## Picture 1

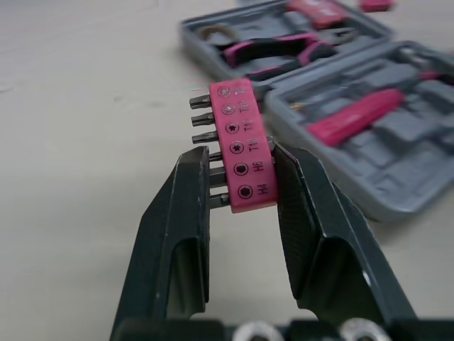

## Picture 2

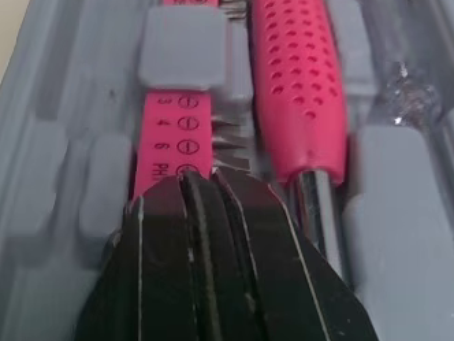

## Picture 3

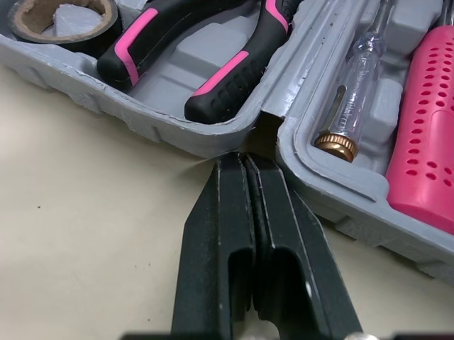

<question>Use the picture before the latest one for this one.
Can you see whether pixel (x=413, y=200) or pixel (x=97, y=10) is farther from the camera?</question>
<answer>pixel (x=97, y=10)</answer>
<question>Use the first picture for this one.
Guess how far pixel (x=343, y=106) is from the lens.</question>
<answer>21.9cm</answer>
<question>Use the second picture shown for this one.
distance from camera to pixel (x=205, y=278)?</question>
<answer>6.6cm</answer>
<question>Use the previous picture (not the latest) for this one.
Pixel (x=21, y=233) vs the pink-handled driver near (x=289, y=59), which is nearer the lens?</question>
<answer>pixel (x=21, y=233)</answer>
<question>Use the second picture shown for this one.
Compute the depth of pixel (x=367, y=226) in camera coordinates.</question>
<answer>11.5cm</answer>
